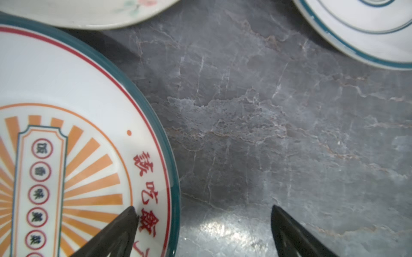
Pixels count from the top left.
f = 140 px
EE vertical move in image to aim at the sunburst plate at (78,100) = Up.
Wrist camera up/down from the tool axis toward the green-rimmed white plate at (367,29) = Up.
finger alignment to the cream plate at (89,8) = 7 centimetres to the left, then 11 centimetres up.
approach-axis distance from the fingertips to the green-rimmed white plate at (367,29) = 7 centimetres.
gripper move toward the red characters at (147,195) = 4 centimetres to the left, then 1 centimetre up, then 1 centimetre forward.
